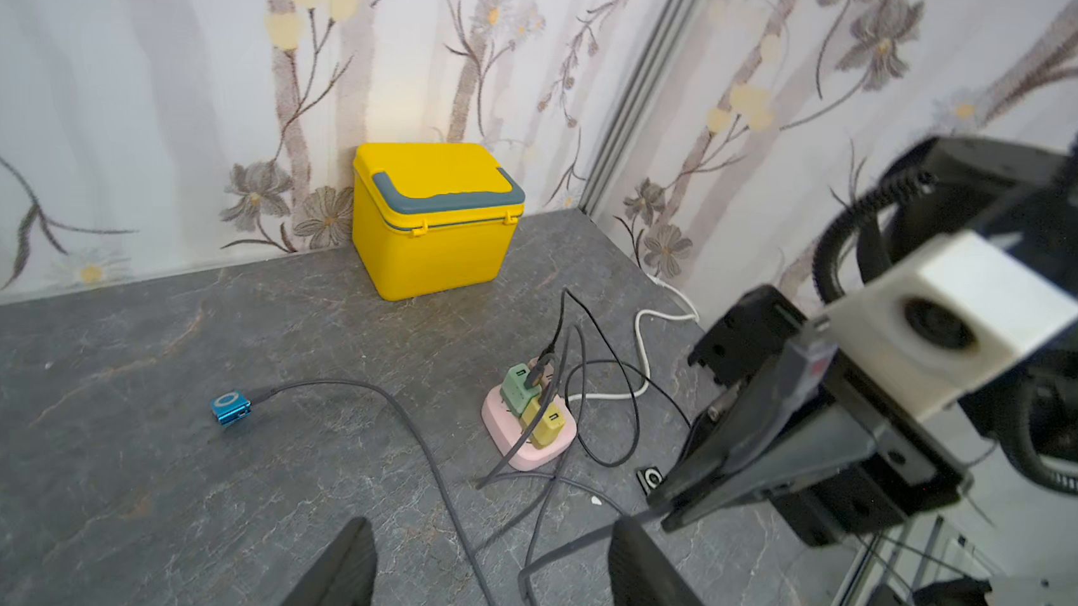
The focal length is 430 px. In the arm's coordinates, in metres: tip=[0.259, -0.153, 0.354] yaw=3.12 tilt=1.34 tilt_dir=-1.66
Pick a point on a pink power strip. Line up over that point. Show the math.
Pink power strip: at (504, 428)
Going straight down, the gripper lands: below the image
Error right in the image ~ 0.113 m
Error up in the image ~ 0.244 m
Image right, in the arm's axes = (cos(yaw), sin(yaw)) = (cos(3.12), sin(3.12)) = (-1.000, 0.022)
Image up, in the arm's axes = (-sin(yaw), cos(yaw)) = (-0.022, -1.000)
Move = error right * image right + error up * image up = 0.113 * (-1.000, 0.022) + 0.244 * (-0.022, -1.000) = (-0.118, -0.242) m
Goal = tip + move = (0.259, -0.153) + (-0.118, -0.242) = (0.141, -0.395) m
Length of the move = sqrt((-0.118)**2 + (-0.242)**2) = 0.269 m
Lined up before moving (within 0.02 m)? 0.269 >= 0.02, so no
